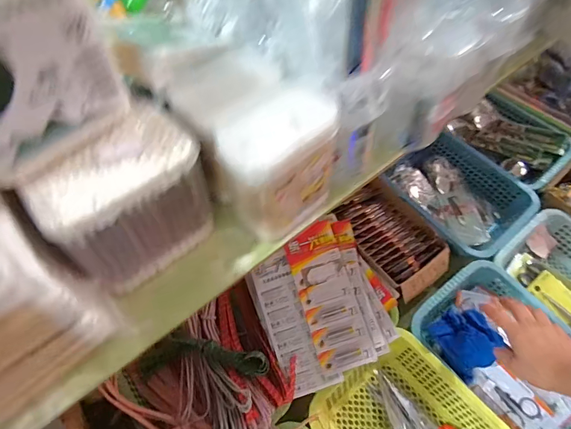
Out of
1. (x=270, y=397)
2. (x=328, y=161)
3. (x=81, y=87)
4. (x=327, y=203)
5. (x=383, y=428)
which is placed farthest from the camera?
(x=383, y=428)

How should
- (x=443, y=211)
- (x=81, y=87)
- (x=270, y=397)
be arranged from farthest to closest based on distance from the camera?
1. (x=443, y=211)
2. (x=270, y=397)
3. (x=81, y=87)

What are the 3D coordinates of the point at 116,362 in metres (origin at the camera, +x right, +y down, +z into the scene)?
(-0.090, 0.079, 0.201)

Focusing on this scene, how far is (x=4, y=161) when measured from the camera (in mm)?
159

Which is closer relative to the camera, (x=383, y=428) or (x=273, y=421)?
(x=273, y=421)

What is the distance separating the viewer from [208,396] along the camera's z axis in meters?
0.574

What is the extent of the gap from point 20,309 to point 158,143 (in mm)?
93

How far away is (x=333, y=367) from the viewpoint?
56.7cm

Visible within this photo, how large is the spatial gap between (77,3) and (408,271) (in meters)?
0.653

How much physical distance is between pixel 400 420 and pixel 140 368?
1.423 ft

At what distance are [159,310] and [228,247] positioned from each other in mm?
55

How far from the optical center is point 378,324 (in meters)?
0.608

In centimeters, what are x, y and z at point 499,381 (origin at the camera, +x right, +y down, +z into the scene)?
(34.8, 27.1, 61.6)

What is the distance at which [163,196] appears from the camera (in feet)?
0.631

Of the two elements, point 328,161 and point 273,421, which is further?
point 273,421

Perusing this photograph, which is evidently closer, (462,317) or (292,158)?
(292,158)

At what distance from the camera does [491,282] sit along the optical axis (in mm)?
699

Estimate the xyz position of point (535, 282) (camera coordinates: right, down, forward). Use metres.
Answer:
(0.476, 0.129, 0.721)

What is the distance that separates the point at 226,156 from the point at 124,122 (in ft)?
0.190

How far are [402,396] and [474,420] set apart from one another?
110mm

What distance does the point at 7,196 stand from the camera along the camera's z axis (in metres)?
0.176

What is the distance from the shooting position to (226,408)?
0.545 meters

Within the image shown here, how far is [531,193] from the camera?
2.506 feet
